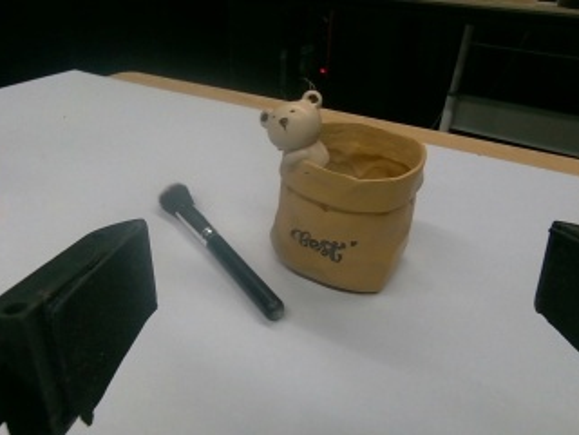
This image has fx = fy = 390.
> Tell me the distance from the viewpoint to the spot at pixel 33,408. Give it in inches. Reply in plain English.
Measured from the camera, the spot at pixel 33,408 is 2.3 inches away.
> Camera-wise, the spot at pixel 216,390 or the spot at pixel 565,292, which is closer? Reply in plain English.
From the camera's viewpoint, the closer of the spot at pixel 216,390 and the spot at pixel 565,292 is the spot at pixel 565,292.
> Is the spot at pixel 455,356 more in the foreground than the spot at pixel 442,254? Write 1 for yes and 0 for no.
1
> Please verify whether the lens is less than 25 inches from the spot at pixel 6,180. Write 1 for yes and 0 for no.
1
> The spot at pixel 216,292 closer than 7 inches to the lens? Write 1 for yes and 0 for no.
0
